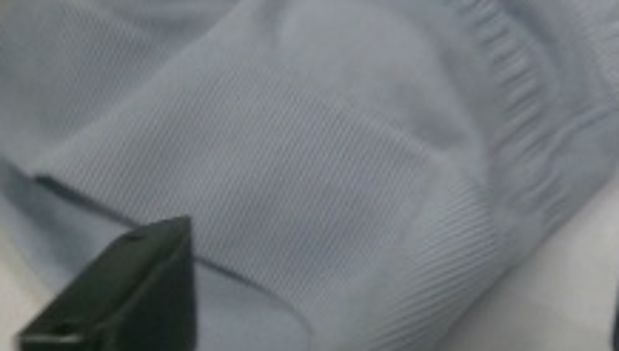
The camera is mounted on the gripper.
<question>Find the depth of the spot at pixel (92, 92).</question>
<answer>Approximately 190 mm.</answer>
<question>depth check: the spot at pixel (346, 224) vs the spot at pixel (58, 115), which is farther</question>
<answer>My answer is the spot at pixel (58, 115).</answer>
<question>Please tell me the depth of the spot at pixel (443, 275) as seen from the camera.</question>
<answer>Roughly 136 mm.</answer>
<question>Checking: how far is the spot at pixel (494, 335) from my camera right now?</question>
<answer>It's about 158 mm away.</answer>
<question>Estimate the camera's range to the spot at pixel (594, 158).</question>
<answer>179 mm, roughly.</answer>
